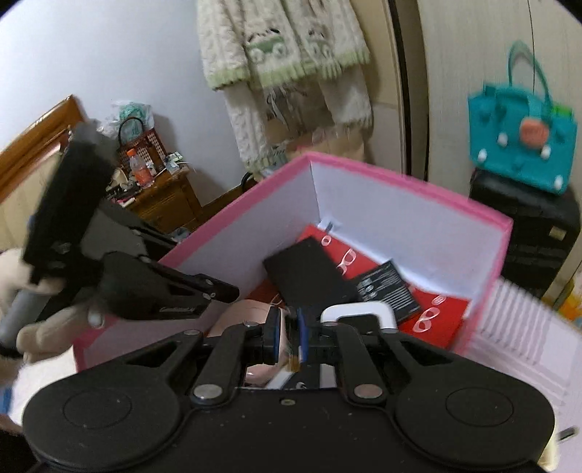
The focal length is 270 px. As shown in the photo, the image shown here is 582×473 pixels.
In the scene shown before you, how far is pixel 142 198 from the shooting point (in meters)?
0.942

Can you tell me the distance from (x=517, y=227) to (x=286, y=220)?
64.5cm

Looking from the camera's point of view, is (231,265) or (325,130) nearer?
(231,265)

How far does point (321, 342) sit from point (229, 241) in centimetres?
16.9

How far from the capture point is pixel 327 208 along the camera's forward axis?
30.2 cm

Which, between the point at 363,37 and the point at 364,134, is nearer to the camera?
the point at 363,37

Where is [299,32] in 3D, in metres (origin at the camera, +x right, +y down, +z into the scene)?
(0.039, -0.709, 0.659)

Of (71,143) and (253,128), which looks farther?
(253,128)

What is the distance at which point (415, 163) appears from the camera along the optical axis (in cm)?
110.0

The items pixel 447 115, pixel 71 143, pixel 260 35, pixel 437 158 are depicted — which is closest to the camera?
pixel 71 143

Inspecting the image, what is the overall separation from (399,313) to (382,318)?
0.025 metres

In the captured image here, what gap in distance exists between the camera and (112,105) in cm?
94.5

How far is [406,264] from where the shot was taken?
24.9 cm

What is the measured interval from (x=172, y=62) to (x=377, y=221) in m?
1.342

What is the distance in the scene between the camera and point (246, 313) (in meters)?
0.238

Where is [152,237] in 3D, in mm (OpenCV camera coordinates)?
(-113, -13, 207)

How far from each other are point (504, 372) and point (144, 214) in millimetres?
1148

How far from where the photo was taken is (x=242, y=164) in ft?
5.084

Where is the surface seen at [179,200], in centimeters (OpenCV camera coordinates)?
(-44.4, -21.8, 104.6)

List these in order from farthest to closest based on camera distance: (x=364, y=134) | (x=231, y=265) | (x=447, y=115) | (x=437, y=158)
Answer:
(x=364, y=134) → (x=437, y=158) → (x=447, y=115) → (x=231, y=265)

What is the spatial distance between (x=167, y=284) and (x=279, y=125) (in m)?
1.345

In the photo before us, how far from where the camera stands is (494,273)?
0.133 m

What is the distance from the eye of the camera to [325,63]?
0.757 m
